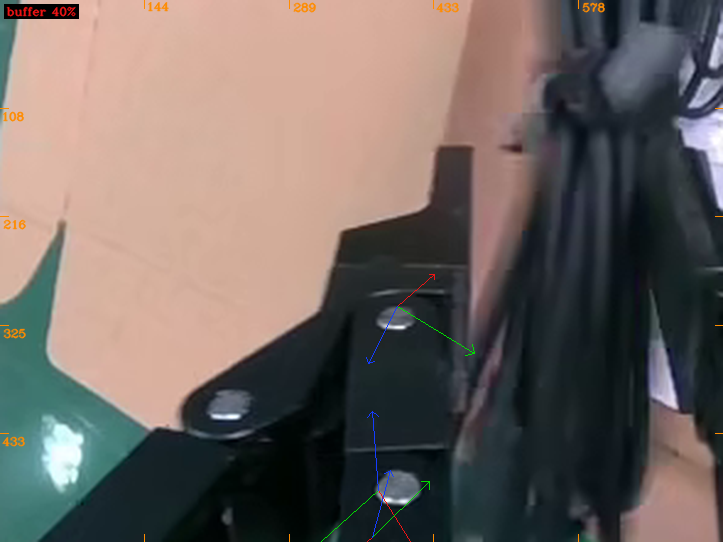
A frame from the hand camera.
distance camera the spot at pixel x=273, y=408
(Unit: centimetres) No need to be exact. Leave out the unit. 11
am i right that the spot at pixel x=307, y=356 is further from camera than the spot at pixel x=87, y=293 No
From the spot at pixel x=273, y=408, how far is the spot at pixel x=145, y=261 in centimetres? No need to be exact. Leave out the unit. 27
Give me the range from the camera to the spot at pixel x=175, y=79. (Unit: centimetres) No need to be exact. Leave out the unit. 36
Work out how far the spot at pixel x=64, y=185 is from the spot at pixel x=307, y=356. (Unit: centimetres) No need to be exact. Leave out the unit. 32
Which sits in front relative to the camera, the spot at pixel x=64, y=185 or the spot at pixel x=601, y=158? spot at pixel x=601, y=158
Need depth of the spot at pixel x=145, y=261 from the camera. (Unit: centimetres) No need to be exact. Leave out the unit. 38
